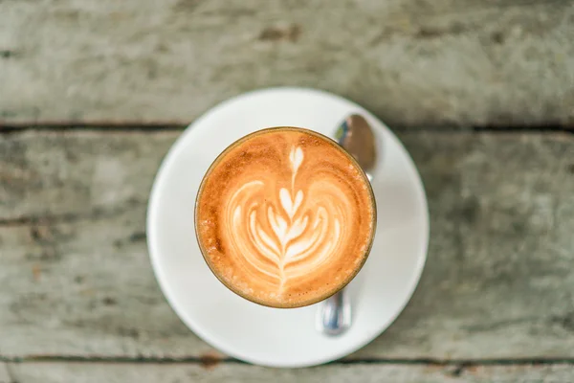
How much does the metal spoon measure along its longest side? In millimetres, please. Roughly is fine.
Around 111 millimetres long.
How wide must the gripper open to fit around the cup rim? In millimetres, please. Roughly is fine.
84 millimetres or so.
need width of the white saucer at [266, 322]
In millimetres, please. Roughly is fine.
About 142 millimetres across.
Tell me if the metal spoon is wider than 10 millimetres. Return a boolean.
True
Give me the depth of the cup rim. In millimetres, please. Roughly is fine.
About 390 millimetres from the camera.
